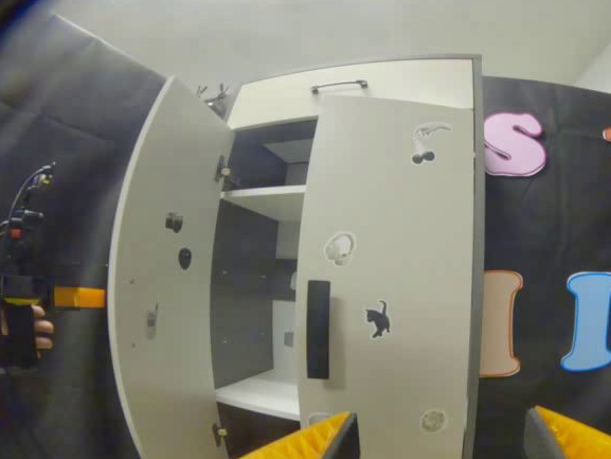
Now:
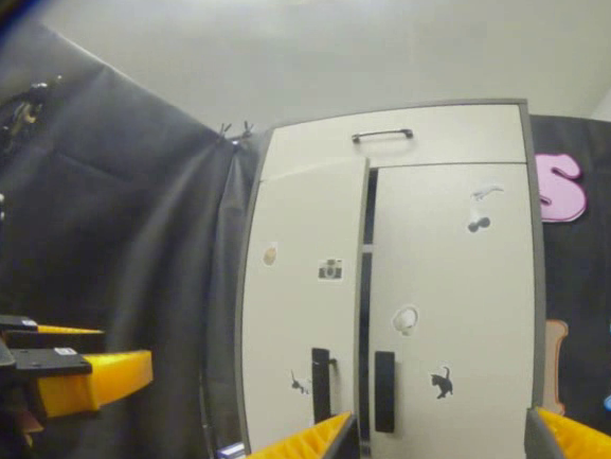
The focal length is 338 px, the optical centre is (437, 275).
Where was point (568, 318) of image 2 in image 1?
[523, 271]
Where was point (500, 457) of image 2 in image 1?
[440, 404]
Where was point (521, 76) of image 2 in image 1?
[495, 46]
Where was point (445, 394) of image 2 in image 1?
[381, 332]
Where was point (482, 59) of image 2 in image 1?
[461, 29]
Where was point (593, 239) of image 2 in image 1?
[552, 195]
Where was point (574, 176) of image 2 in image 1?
[535, 134]
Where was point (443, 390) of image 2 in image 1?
[379, 328]
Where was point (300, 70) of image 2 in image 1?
[278, 36]
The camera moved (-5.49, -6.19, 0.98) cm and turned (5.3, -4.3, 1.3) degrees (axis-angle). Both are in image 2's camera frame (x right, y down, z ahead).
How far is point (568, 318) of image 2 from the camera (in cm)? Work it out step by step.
Match in image 1: (523, 271)
Lens distortion: too large to triangulate
Estimated depth ≈ 85.5 cm
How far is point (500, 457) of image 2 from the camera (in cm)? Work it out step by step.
Match in image 1: (440, 404)
Lens distortion: too large to triangulate
Estimated depth ≈ 45.1 cm
